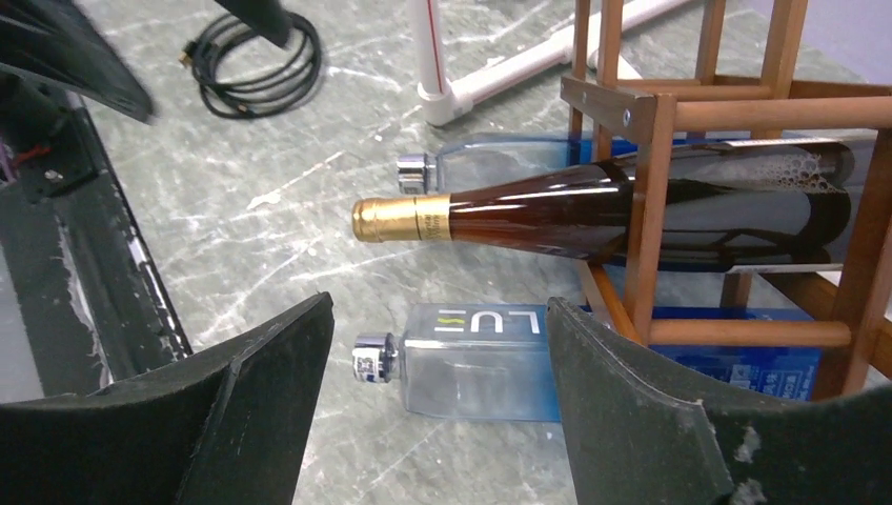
Keeping the gold cap at [410, 218] where it is, which way must the wine rack at [640, 109] be moved to reach it, right or left?

left

In the picture, is the gold cap at [410, 218] further left or further right than the dark wine bottle?

left

Is the gold cap at [410, 218] too wide for a parallel gripper with a 3.9 cm stroke? Reply YES or NO.

NO

is the wine rack at [640, 109] down or up from the gold cap at [410, 218] in the frame

up

For moving the wine rack at [640, 109] to the dark wine bottle, state the direction in the image: up or down.

down

